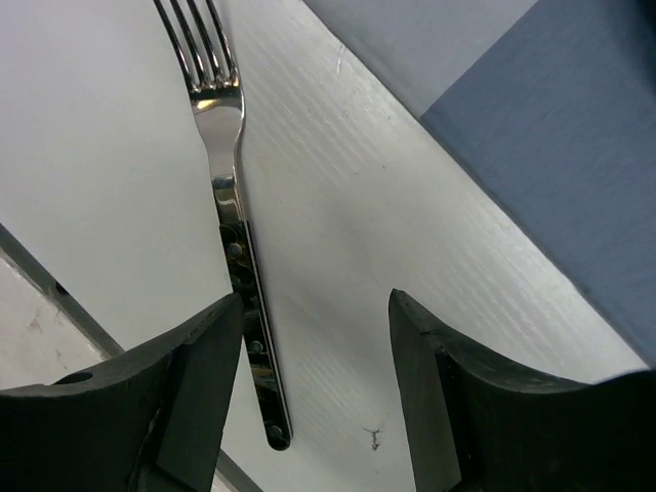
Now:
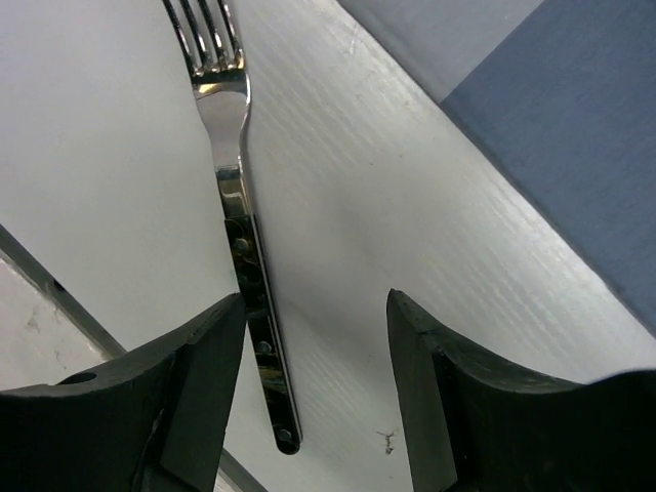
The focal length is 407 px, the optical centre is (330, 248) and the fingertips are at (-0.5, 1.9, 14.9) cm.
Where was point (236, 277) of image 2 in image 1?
[230, 279]
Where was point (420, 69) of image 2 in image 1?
[400, 87]
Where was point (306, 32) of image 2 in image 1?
[297, 52]
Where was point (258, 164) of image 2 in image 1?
[251, 173]
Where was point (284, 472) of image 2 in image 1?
[276, 468]
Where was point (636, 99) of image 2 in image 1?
[596, 116]
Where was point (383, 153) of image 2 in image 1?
[368, 164]
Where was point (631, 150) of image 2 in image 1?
[594, 162]
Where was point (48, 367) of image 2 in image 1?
[49, 367]
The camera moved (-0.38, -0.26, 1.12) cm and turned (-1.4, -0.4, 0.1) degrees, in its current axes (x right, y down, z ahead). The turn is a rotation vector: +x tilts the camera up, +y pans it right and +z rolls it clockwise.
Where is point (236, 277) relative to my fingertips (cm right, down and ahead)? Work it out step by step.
Same point in image 1: (230, 279)
Lens distortion: small
With the camera's turn undone = (230, 279) rotated by (1.4, 0.4, -0.1) degrees = (233, 269)
Parallax in y = 269 − 277 = -8 px, too small to triangulate
Depth ≈ 18.1 cm
Right of the camera = (x − centre x) × depth / focal length = (236 − 330) × 18.1 / 407 = -4.2 cm
Down from the camera = (y − centre y) × depth / focal length = (277 − 248) × 18.1 / 407 = 1.3 cm
From the fingertips = (right, down, depth) − fingertips = (-4.2, 1.3, 18.1) − (-0.5, 1.9, 14.9) = (-3.7, -0.6, 3.2) cm
Is that point where the fingertips would close? no
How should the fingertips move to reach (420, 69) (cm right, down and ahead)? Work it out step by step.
Same point in image 1: (400, 87)
Lens distortion: small
With the camera's turn undone = (400, 87) rotated by (1.4, 0.4, -0.1) degrees = (403, 75)
Parallax in x = 403 − 420 = -17 px
Pixels from centre = 403 − 330 = 73 px
Depth = (focal length × move right − pixels from centre × move ahead) / parallax = (407 × (-0.38) − 73 × 1.12) / (-17) = (-154.66 − 81.76) / (-17) = -236.42 / (-17) = 13.9 cm
Right of the camera = (x − centre x) × depth / focal length = (420 − 330) × 13.9 / 407 = 3.1 cm
Down from the camera = (y − centre y) × depth / focal length = (69 − 248) × 13.9 / 407 = -6.1 cm
From the fingertips = (right, down, depth) − fingertips = (3.1, -6.1, 13.9) − (-0.5, 1.9, 14.9) = (3.6, -8.0, -1.0) cm
Is that point where the fingertips would close? no
